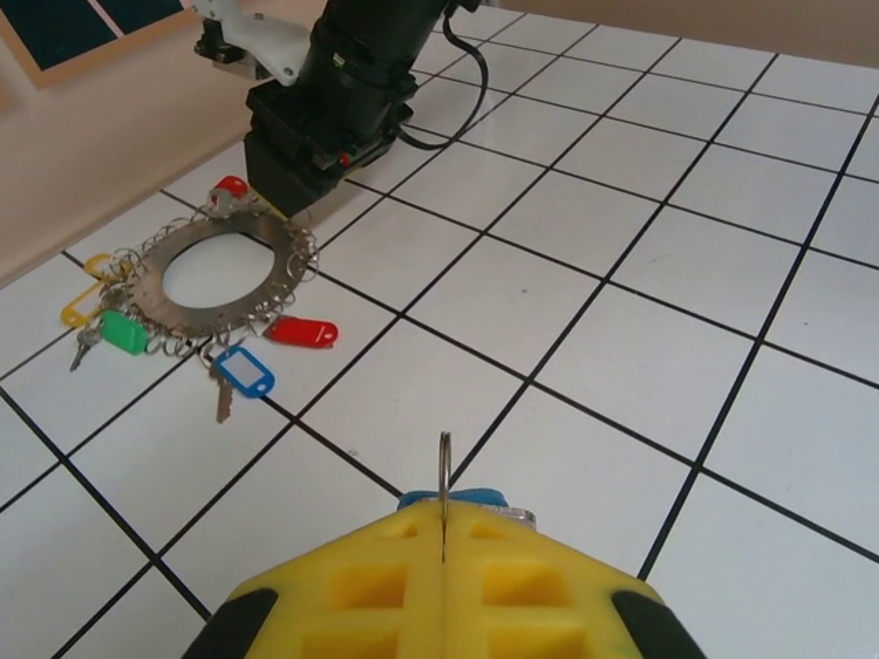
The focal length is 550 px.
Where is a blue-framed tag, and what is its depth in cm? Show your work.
Pixel: (239, 367)
Opposite edges: (232, 384), (257, 360)
Size in pixels = √((257 − 232)² + (384 − 360)²) = 35 px
Actual size ≈ 2.2 cm
Distance from the camera = focal length × actual size ÷ size in pixels = 550 × 2.2 ÷ 35 = 34.6 cm
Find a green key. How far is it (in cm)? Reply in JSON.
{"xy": [120, 330], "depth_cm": 37.7}
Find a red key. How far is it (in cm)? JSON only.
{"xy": [304, 332], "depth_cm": 36.1}
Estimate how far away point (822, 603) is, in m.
0.232
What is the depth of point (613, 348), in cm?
33.3
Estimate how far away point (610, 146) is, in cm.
47.6
